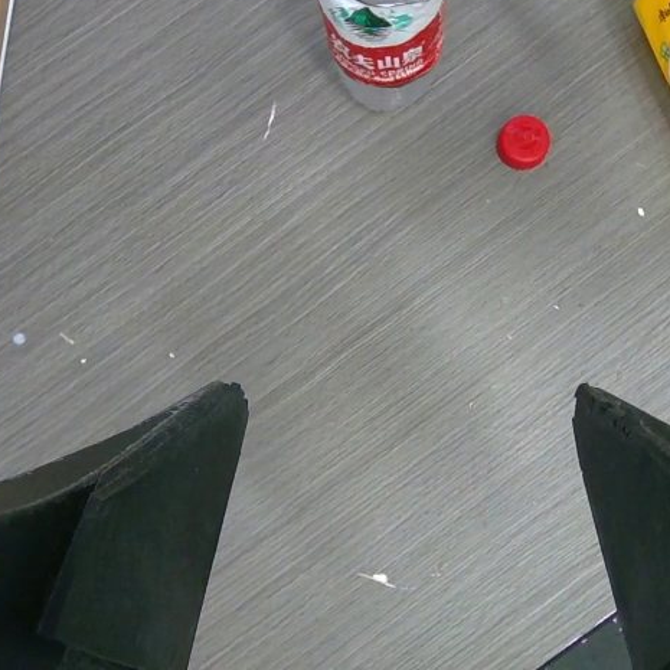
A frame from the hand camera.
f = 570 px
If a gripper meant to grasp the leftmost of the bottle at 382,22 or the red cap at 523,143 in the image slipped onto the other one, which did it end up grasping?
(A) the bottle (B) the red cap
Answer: B
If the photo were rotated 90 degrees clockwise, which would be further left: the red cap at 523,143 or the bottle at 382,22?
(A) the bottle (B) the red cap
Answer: B
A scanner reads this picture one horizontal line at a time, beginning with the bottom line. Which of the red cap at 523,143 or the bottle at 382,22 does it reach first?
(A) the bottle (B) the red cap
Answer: B
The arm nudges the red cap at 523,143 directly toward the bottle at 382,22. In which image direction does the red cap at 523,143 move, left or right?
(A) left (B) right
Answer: A
